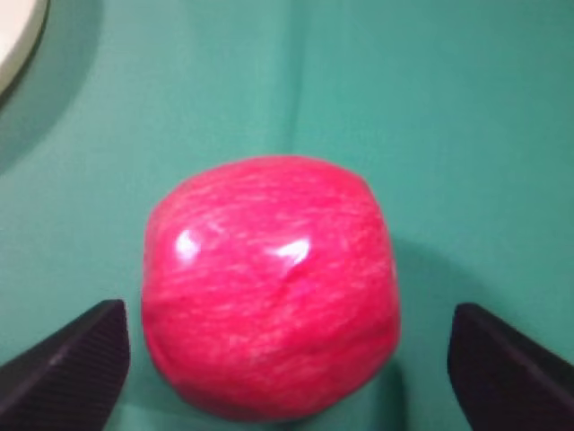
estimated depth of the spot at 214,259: 4.0 in
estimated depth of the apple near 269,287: 3.8 in
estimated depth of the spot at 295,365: 3.9 in
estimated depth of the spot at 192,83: 7.9 in
